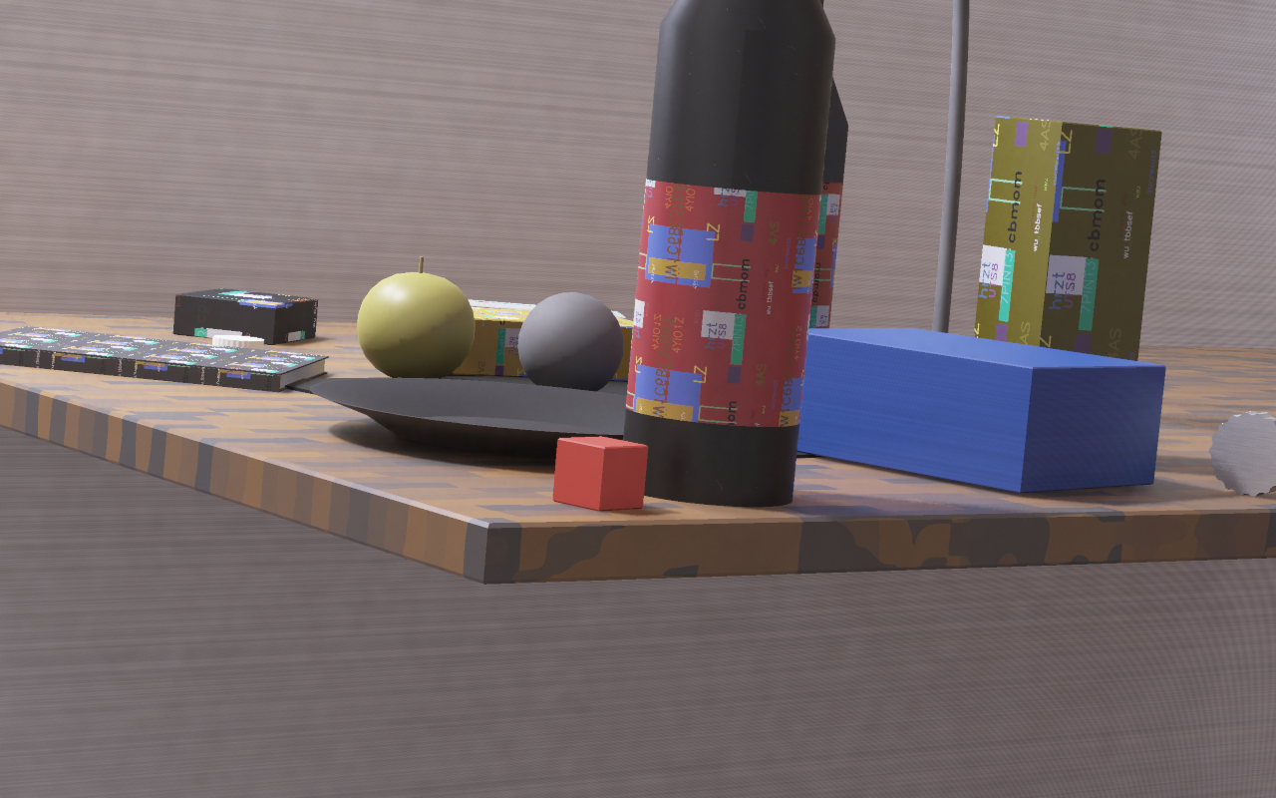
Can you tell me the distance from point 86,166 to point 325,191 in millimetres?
203

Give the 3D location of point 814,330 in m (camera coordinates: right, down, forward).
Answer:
(0.102, -0.039, 1.752)

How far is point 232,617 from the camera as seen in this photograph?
2336mm

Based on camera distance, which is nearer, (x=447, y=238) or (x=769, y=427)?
(x=769, y=427)

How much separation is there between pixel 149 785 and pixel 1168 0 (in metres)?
1.225

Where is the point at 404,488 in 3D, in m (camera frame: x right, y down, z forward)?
(-0.112, 0.043, 1.457)

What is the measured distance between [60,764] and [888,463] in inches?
33.06

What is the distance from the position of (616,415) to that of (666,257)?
26.1 centimetres

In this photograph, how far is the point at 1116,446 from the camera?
169.8cm

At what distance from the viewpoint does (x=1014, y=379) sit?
5.366 feet

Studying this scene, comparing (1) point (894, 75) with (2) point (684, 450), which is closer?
(2) point (684, 450)

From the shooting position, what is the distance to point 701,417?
1.490 meters

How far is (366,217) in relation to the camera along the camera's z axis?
2360 mm

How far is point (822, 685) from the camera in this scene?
8.894 feet

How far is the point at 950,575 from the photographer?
9.144 feet

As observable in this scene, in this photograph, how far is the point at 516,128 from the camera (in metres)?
2.433
